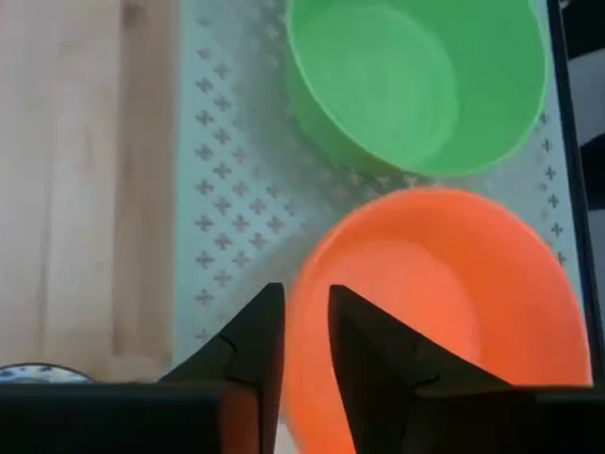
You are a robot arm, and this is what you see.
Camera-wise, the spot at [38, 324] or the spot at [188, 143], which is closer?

spot at [188, 143]

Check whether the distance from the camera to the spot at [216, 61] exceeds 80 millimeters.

Yep

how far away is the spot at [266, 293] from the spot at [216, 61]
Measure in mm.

131

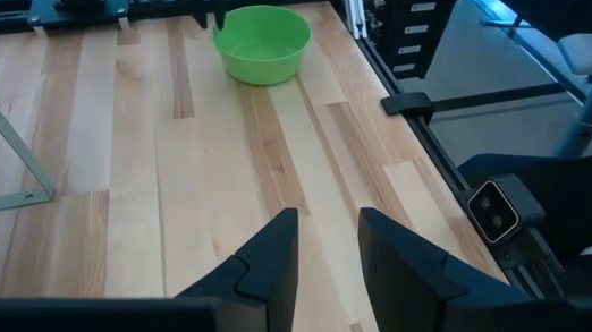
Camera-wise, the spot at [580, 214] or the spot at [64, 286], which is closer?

spot at [64, 286]

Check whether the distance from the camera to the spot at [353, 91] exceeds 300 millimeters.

Yep

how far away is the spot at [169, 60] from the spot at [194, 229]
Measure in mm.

252

